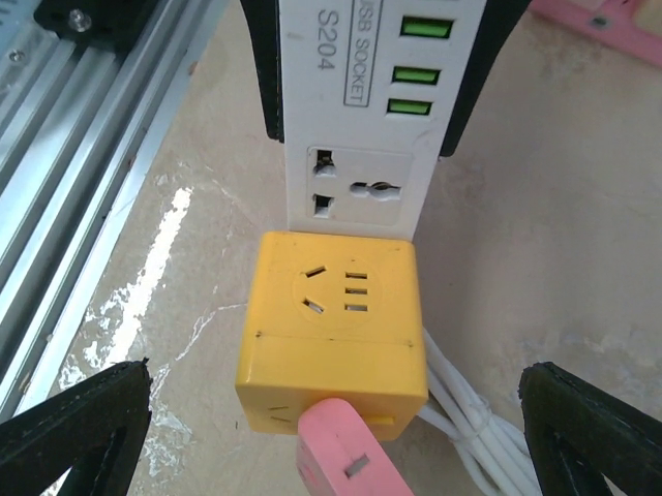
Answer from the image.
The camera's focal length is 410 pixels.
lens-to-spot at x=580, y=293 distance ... 27.5 cm
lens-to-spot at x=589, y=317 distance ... 27.0 cm
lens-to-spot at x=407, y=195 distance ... 13.9 cm
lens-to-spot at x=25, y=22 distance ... 29.4 cm
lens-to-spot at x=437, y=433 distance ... 23.7 cm
